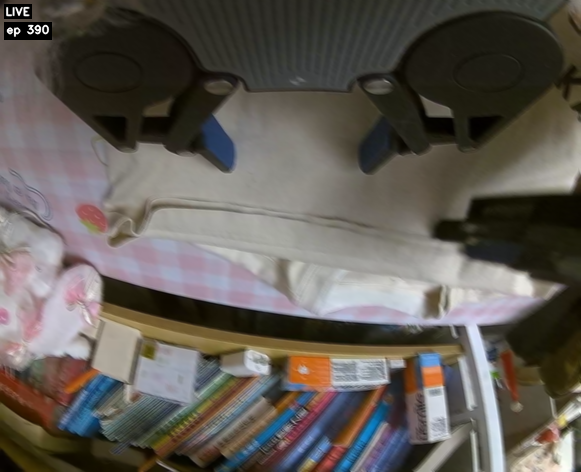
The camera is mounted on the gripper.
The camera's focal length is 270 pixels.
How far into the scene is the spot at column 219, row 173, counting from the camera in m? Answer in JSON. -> {"result_m": 0.15}
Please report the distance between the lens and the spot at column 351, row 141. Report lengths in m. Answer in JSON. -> {"result_m": 0.14}
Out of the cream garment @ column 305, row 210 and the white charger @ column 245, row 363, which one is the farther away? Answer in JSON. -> {"result": "white charger"}
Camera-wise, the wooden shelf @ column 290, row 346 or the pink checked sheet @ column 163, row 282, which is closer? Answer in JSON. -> {"result": "pink checked sheet"}
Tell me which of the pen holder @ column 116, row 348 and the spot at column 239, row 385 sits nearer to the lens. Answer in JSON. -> {"result": "pen holder @ column 116, row 348"}
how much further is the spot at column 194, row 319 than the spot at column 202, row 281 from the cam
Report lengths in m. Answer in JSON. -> {"result_m": 0.11}
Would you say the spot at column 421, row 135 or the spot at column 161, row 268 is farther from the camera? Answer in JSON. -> {"result": "spot at column 161, row 268"}
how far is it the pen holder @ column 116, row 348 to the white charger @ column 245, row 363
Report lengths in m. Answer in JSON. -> {"result_m": 0.17}
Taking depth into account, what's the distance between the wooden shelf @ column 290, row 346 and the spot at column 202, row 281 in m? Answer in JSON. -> {"result_m": 0.14}
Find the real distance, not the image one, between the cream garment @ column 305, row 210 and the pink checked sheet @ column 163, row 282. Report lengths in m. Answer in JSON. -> {"result_m": 0.20}
